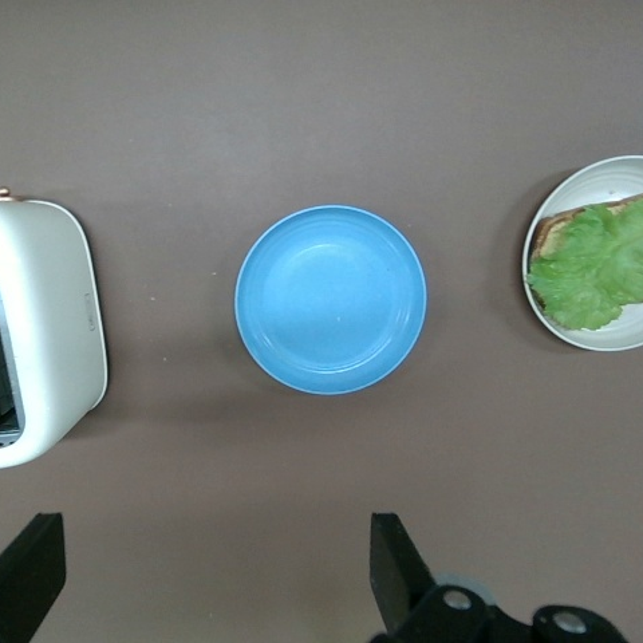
The width of the blue plate is 198 millimeters.
The image puts the blue plate at a depth of 553 millimeters.
When the ruffled lettuce leaf and the toaster are compared by camera distance, the farther is the ruffled lettuce leaf.
